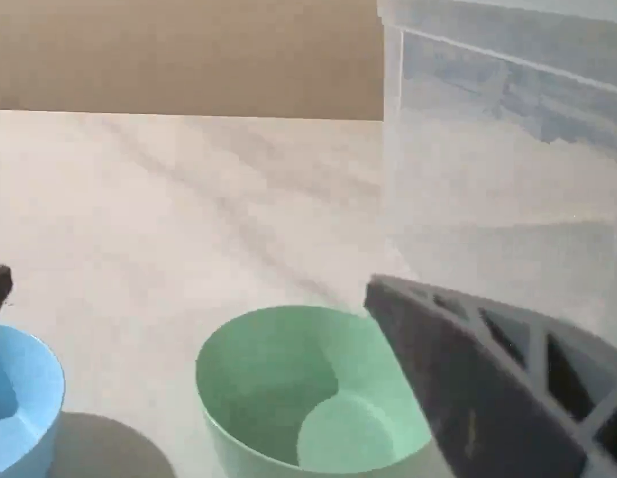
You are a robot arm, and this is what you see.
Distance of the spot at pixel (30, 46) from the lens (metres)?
The spot at pixel (30, 46) sits about 1.020 m away.

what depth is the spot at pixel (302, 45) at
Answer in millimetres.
I'd estimate 1121 mm.

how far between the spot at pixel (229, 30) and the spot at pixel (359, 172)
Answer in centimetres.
They're about 55.5 cm apart.

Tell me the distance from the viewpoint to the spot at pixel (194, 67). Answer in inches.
Maybe 43.5 in.

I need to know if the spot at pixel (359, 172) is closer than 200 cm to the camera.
yes

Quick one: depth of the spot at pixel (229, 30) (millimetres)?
About 1082 mm from the camera.

